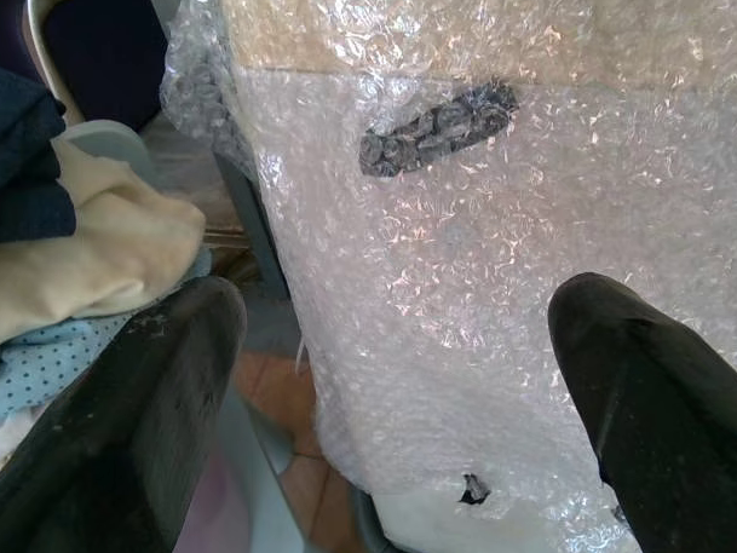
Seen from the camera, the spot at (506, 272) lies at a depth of 18.5 centimetres.
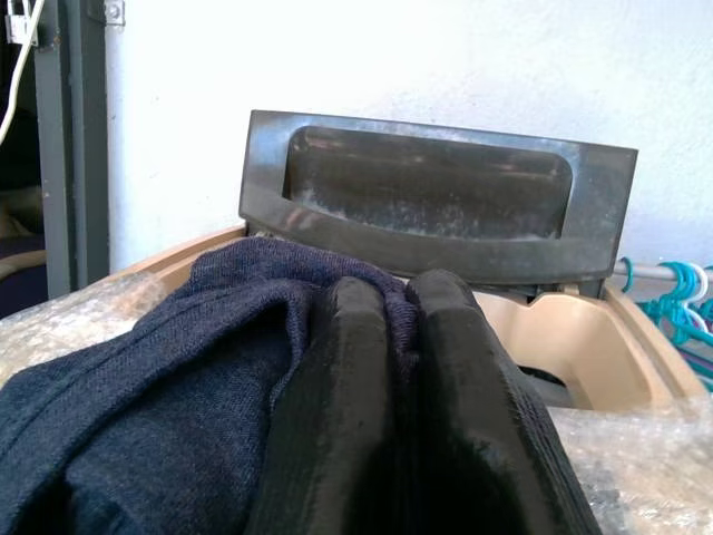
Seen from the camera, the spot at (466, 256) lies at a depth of 49.9 centimetres.
